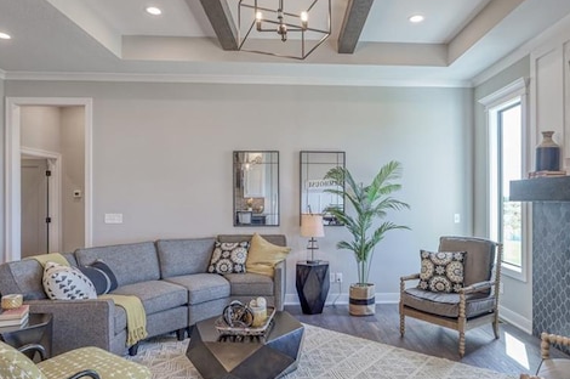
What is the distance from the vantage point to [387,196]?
5.15 metres

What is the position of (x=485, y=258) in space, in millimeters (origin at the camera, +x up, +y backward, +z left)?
(-692, -3773, -2033)

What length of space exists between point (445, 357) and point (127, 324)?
2752mm

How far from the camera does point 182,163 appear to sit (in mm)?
5221

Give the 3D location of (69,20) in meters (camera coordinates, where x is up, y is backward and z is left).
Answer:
(1.50, -3.61, 1.90)

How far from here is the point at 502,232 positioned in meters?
4.54

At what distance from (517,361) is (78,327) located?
11.8 ft

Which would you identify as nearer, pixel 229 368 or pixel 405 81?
pixel 229 368

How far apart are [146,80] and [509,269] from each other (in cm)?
504

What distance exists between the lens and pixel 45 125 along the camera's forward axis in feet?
21.7

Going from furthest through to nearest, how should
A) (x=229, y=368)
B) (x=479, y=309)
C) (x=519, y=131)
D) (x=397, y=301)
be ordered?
(x=397, y=301) → (x=519, y=131) → (x=479, y=309) → (x=229, y=368)

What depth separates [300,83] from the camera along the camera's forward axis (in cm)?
519

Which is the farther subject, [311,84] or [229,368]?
[311,84]

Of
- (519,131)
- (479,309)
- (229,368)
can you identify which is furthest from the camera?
(519,131)

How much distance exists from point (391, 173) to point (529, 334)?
2415 mm

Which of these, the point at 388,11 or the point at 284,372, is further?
the point at 388,11

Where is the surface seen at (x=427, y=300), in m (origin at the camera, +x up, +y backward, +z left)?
(-1.06, -3.59, -1.37)

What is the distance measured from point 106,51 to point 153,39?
544mm

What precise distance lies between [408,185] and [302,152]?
1.50 meters

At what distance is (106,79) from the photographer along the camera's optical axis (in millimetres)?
5211

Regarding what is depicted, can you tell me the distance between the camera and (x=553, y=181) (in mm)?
3096

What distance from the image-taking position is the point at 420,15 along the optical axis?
12.8 feet

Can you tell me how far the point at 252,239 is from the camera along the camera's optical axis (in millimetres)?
4783
